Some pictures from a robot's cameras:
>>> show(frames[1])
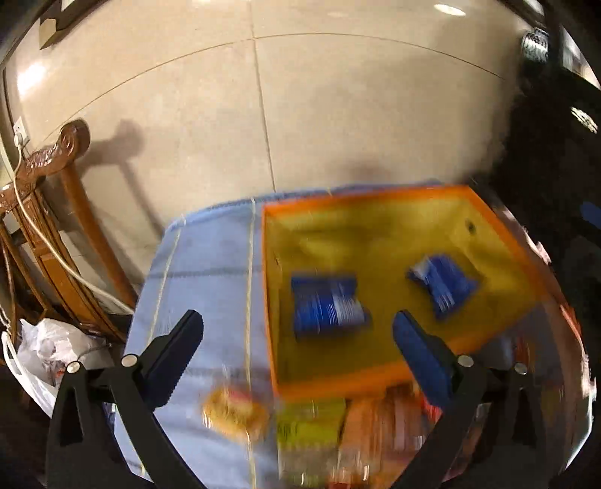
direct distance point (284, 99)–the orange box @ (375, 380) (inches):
15.7
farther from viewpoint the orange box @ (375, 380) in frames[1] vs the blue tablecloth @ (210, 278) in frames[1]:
blue tablecloth
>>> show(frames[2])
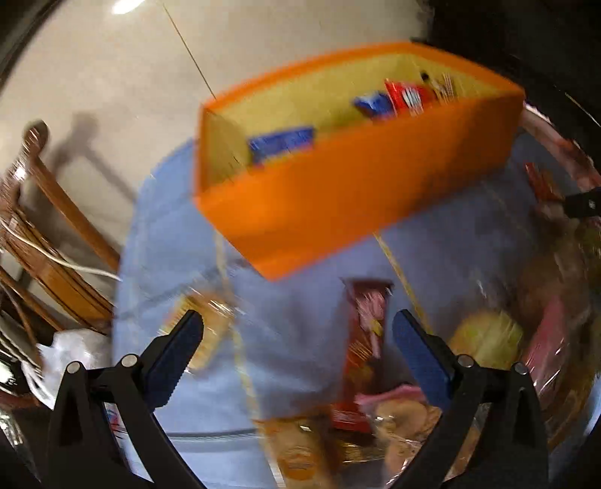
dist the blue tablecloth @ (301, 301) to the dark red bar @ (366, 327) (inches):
2.3
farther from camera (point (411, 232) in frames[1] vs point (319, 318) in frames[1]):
point (411, 232) in frames[1]
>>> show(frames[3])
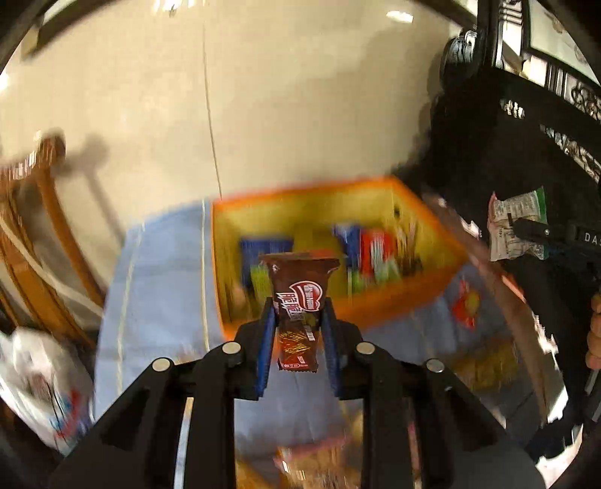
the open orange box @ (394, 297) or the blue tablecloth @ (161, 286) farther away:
blue tablecloth
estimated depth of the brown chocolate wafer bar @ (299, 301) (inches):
4.1
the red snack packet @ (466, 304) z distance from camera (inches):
12.4
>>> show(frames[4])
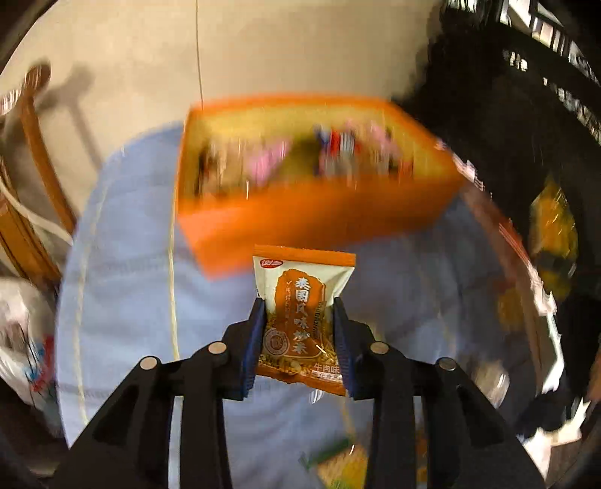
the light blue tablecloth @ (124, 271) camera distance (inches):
9.7
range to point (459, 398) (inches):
1.9
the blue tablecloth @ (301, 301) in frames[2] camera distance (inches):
7.4
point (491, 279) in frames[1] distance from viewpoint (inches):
10.3
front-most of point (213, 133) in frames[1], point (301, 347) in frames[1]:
point (301, 347) in frames[1]
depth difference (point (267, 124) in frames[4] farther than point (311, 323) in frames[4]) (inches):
7.6
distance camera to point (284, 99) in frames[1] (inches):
12.6
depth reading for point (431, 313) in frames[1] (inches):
11.2
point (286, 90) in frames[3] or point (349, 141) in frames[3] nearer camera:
point (286, 90) in frames[3]
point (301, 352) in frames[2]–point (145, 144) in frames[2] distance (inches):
18.7
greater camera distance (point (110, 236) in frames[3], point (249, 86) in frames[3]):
point (110, 236) in frames[3]
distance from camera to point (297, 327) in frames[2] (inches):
7.0
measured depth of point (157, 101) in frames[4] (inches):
12.3
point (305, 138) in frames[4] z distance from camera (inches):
13.3
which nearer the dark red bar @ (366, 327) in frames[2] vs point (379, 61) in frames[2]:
dark red bar @ (366, 327) in frames[2]
